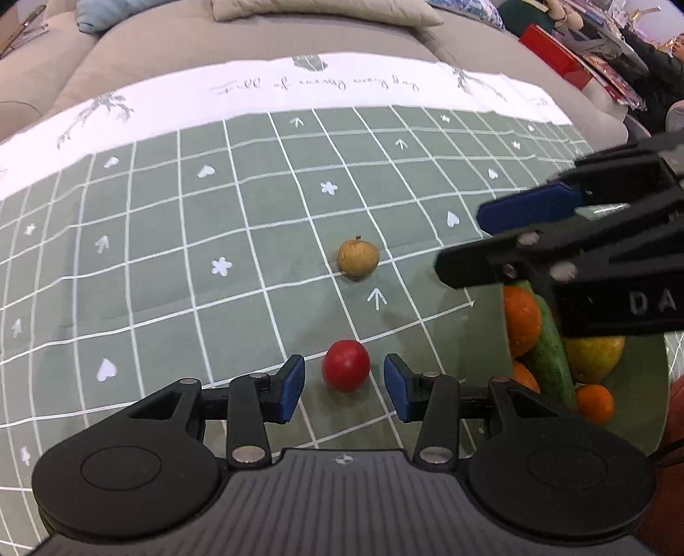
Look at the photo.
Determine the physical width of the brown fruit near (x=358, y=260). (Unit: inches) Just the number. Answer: 1.1
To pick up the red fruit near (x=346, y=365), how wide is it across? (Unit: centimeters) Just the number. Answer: 2.6
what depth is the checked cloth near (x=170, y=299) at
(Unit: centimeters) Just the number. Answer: 18.4
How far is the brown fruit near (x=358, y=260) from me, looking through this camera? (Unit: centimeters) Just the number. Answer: 20.0
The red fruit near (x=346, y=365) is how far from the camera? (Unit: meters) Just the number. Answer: 0.168
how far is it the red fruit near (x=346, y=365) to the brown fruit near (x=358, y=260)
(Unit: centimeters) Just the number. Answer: 6.7
